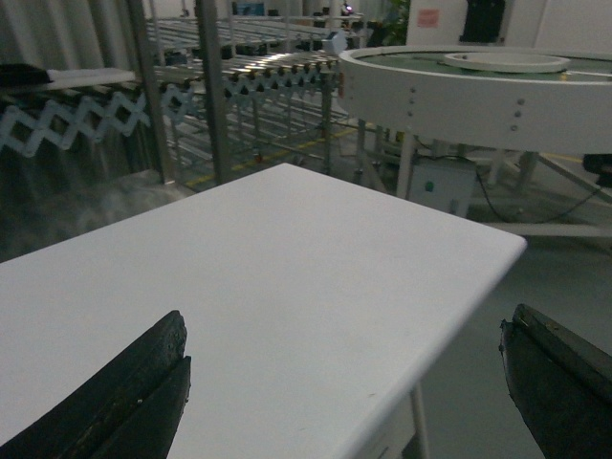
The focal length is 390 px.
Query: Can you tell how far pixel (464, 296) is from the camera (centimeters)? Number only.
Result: 46
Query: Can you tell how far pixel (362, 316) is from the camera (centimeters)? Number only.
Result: 42
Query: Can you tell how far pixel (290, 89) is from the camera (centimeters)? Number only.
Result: 219
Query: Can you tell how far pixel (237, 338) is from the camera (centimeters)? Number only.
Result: 40
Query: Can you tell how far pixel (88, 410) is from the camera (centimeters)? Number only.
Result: 7
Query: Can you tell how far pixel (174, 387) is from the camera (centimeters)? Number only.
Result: 9
